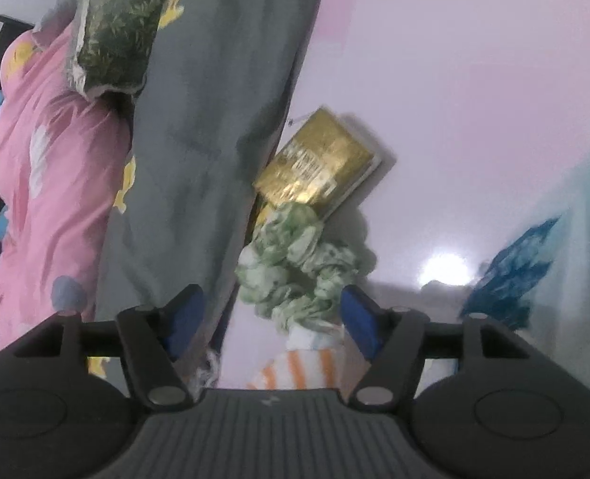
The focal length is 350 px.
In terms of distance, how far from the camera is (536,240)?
0.516 feet

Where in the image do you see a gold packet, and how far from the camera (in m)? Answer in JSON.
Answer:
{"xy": [318, 163], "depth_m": 0.230}

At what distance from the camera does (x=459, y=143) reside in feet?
0.657

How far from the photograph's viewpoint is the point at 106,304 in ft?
1.139

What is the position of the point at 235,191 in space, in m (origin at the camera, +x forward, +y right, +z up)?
(0.282, -0.048, 0.039)

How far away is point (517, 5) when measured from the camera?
0.167 metres

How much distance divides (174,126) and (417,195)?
207 millimetres

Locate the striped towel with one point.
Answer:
[304,365]

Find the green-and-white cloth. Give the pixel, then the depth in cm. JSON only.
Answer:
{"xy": [294, 271], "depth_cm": 23.8}

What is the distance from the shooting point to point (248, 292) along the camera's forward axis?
245 millimetres

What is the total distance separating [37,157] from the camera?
38.6 cm

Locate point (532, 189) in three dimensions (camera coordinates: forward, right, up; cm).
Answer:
(16.9, 13.7, 2.7)

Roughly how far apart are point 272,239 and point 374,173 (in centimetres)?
8.4

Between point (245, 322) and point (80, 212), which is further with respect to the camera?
point (80, 212)

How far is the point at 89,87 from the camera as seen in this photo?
357 mm

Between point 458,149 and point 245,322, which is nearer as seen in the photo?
point 458,149

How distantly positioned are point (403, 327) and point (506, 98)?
17.7cm

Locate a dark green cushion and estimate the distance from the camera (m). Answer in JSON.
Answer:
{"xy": [120, 21], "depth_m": 0.378}

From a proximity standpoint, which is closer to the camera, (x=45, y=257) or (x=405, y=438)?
(x=405, y=438)

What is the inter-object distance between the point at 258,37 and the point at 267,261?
196 millimetres

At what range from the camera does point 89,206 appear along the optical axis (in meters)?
0.367
